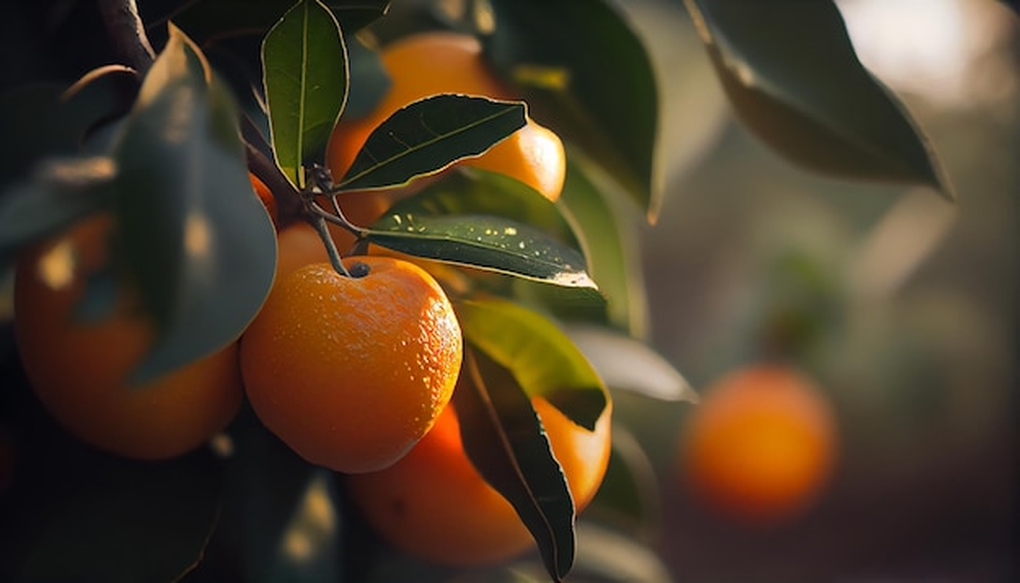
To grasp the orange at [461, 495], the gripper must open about 79 millimeters.
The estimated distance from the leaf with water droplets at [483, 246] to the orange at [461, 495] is 104 millimeters.
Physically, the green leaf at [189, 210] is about 74 millimeters in length.
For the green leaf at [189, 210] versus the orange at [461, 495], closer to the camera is the green leaf.
